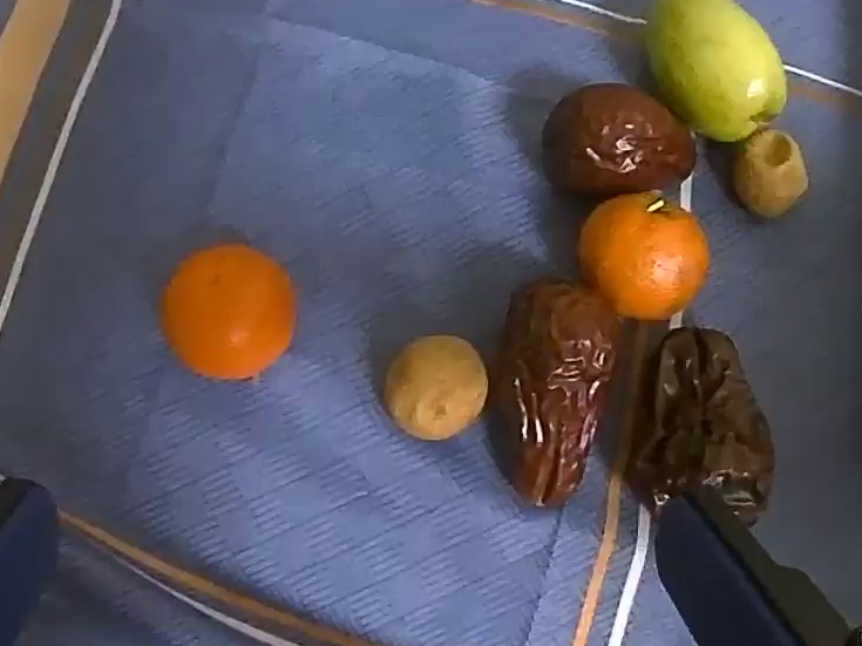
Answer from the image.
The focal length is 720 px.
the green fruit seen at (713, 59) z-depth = 0.18 m
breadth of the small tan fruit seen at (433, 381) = 0.03 m
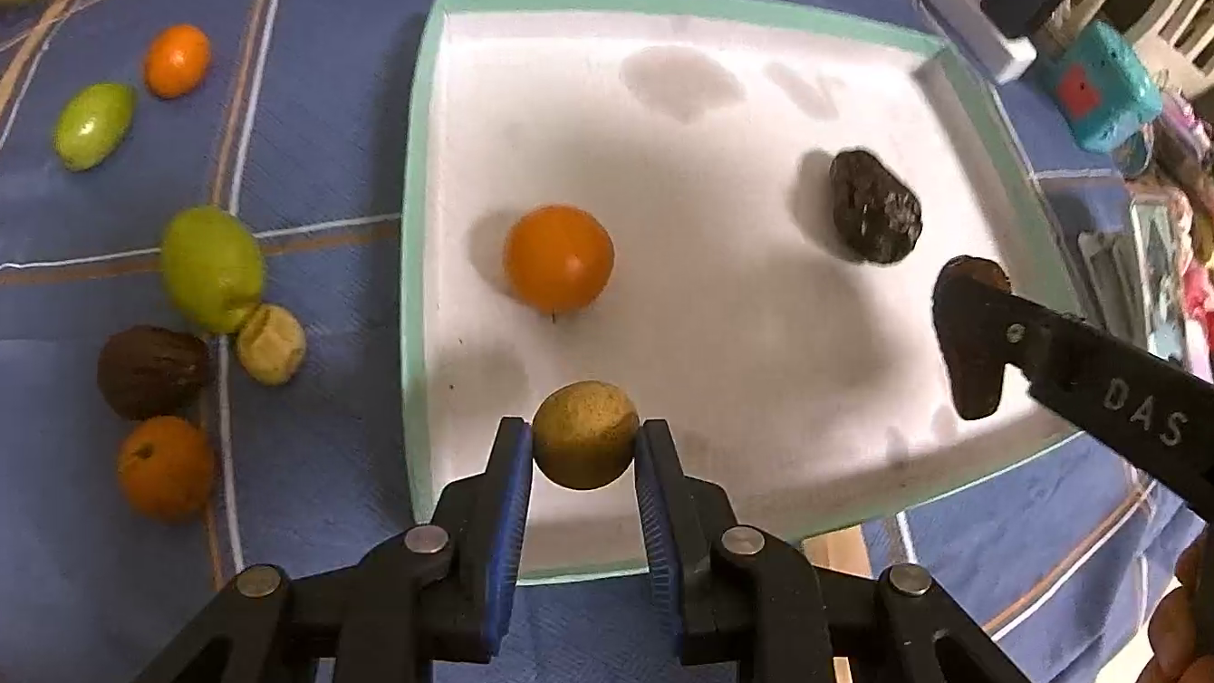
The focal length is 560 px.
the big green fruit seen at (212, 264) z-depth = 0.15 m
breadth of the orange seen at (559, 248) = 0.03 m
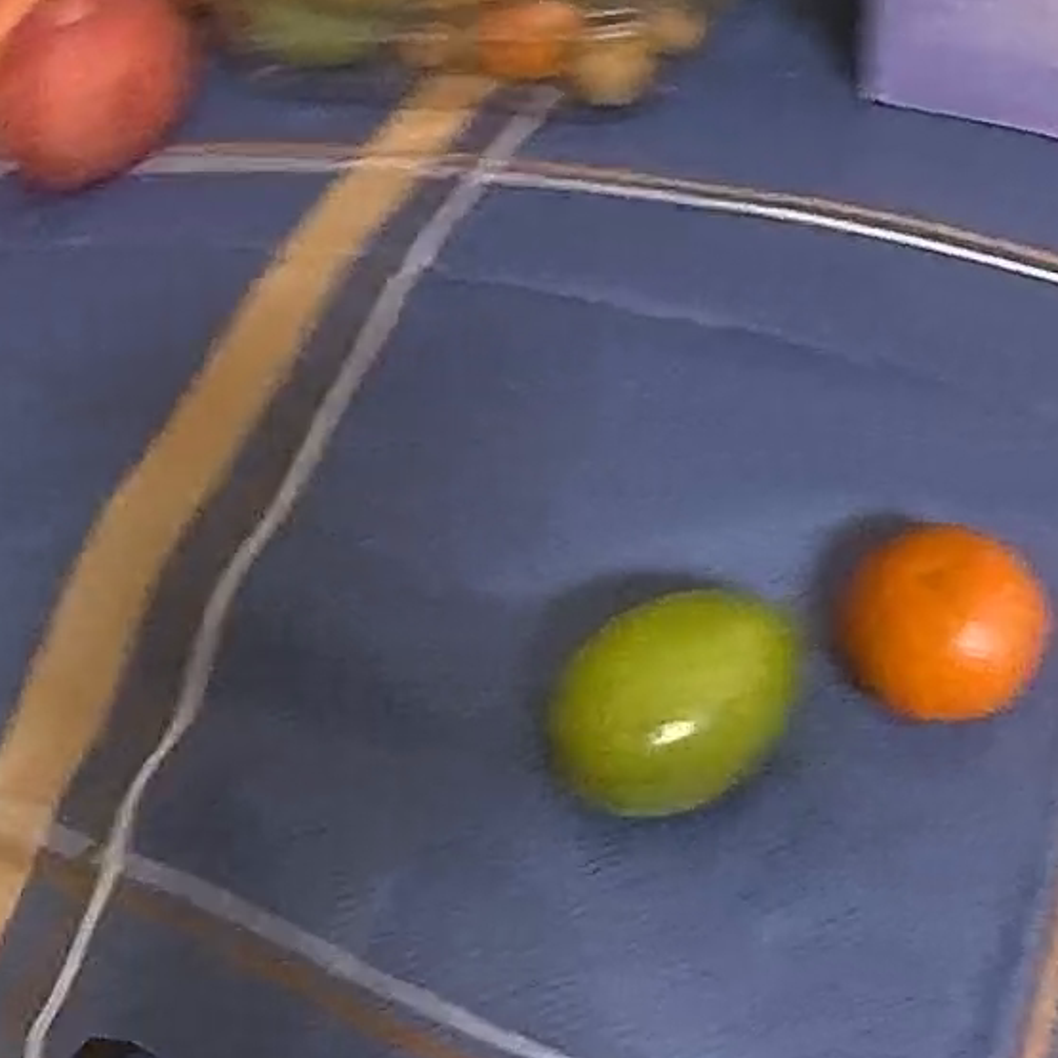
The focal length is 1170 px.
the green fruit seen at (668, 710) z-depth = 0.21 m
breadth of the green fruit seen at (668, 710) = 0.05 m
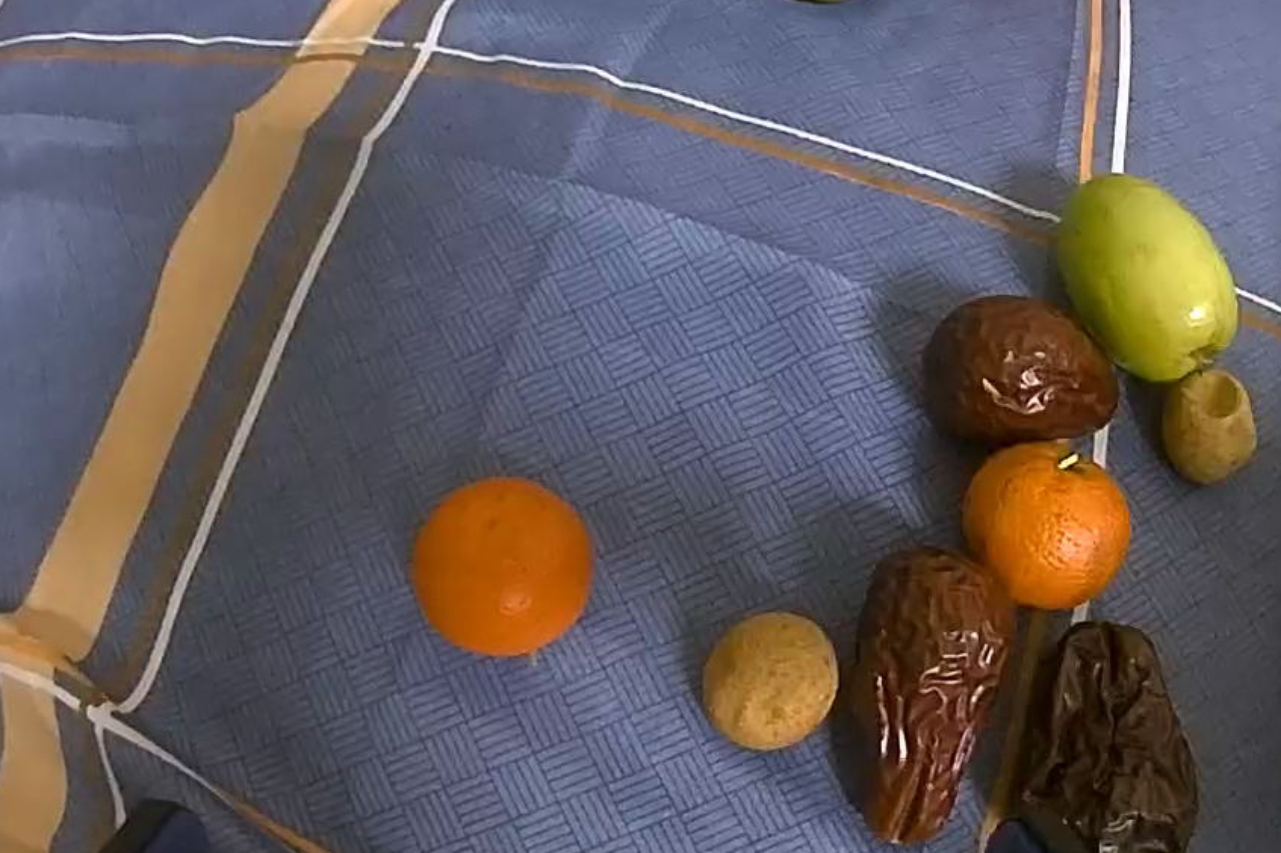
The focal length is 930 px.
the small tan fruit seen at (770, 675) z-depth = 0.17 m
